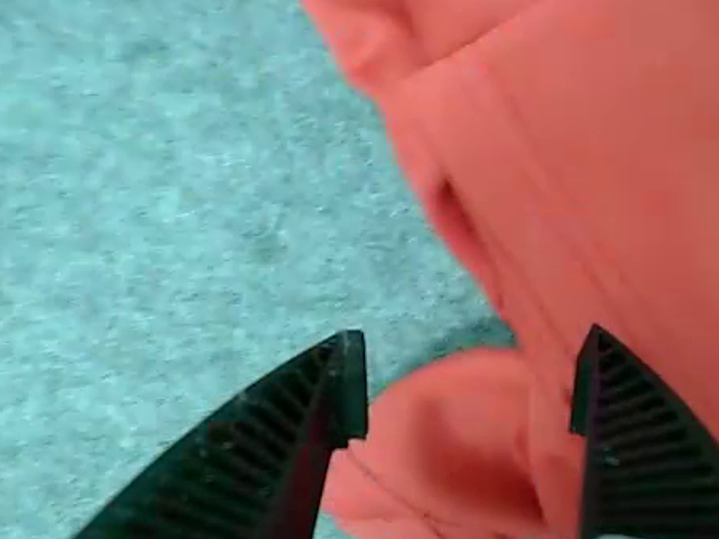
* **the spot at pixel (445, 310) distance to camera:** 0.21 metres
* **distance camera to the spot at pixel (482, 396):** 0.20 metres
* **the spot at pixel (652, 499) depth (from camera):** 0.09 metres
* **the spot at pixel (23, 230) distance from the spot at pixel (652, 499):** 0.17 metres
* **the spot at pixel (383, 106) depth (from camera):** 0.19 metres
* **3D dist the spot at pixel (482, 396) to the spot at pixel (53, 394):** 0.12 metres
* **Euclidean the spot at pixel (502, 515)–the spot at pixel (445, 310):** 0.06 metres
